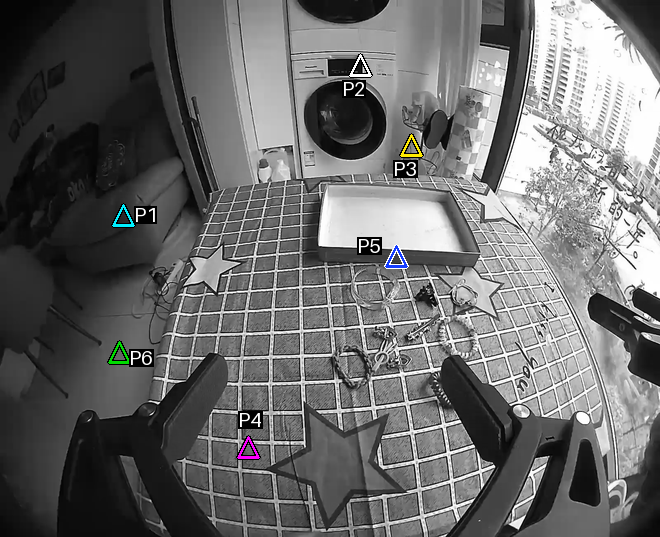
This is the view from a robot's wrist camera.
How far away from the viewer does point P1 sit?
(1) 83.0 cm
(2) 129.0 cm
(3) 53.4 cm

(1)

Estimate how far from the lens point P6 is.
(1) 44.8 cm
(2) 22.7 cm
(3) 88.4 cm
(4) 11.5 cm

(3)

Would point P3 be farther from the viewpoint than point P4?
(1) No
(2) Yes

(2)

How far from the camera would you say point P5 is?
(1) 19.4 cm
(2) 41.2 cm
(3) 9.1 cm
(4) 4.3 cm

(2)

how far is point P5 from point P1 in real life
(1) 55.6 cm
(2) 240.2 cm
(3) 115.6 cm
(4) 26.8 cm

(3)

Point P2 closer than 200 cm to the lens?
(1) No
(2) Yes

(2)

